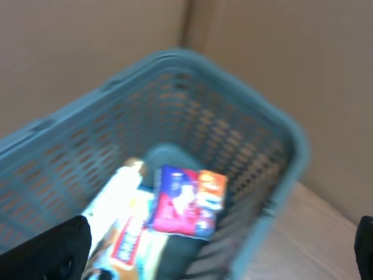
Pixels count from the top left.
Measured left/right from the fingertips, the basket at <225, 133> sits 13 mm to the right.
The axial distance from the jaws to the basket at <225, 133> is 380 mm.
